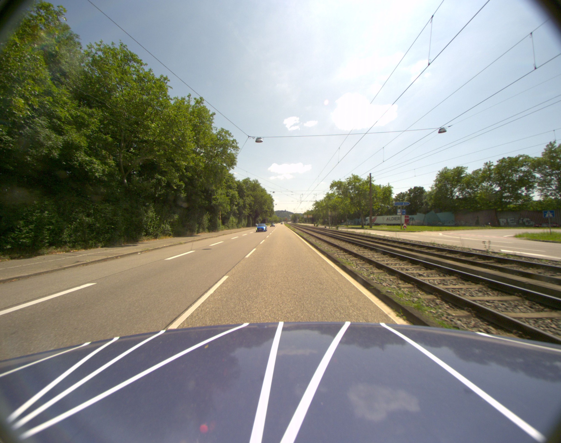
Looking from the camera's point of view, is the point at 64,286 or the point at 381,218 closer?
the point at 64,286

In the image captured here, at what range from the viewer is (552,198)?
44.5 meters

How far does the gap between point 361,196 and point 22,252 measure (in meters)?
51.5

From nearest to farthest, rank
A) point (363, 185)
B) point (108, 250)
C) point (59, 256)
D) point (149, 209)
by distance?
point (59, 256) < point (108, 250) < point (149, 209) < point (363, 185)

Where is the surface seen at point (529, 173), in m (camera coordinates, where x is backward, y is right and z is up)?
(-44.79, 56.34, 11.43)

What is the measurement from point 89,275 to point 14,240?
566 cm

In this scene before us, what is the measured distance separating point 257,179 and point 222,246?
62135 millimetres

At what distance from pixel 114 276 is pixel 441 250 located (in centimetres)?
1372

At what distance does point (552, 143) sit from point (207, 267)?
235ft

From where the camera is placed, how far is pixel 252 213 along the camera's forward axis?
68.5 m

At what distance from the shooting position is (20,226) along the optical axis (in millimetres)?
9152

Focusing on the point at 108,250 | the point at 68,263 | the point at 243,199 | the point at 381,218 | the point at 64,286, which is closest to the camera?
the point at 64,286

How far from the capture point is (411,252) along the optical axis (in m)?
9.24

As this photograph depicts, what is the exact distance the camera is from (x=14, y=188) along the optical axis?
11013 millimetres

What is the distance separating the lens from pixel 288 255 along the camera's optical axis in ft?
32.0

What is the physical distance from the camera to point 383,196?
4588 cm

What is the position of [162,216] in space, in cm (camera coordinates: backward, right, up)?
(-2005, -1210, 70)

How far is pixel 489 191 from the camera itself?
5198 centimetres

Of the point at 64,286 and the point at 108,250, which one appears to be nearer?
the point at 64,286

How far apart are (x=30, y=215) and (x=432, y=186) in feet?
268

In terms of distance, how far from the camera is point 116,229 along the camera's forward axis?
1439cm

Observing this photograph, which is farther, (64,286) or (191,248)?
(191,248)

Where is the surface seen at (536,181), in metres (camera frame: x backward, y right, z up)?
(-45.18, 58.37, 9.67)
